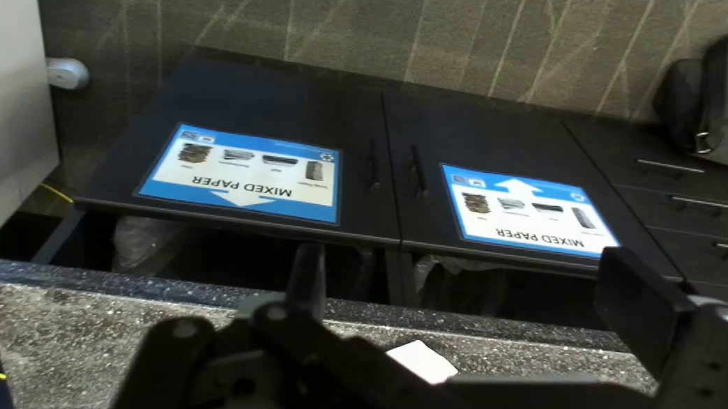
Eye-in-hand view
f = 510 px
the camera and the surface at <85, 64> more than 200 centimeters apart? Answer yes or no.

no

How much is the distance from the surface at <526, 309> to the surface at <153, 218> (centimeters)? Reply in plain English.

Going straight from the surface at <526, 309> to the surface at <153, 218> covers 58.1 centimeters.

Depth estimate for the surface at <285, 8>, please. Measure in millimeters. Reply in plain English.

The camera is separated from the surface at <285, 8> by 1199 millimeters.

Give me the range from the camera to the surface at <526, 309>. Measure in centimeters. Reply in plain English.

The depth of the surface at <526, 309> is 82.5 centimeters.

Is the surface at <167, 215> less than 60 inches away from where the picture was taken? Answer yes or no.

yes

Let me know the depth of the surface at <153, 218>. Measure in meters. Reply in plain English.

From the lens, the surface at <153, 218> is about 0.700 meters away.

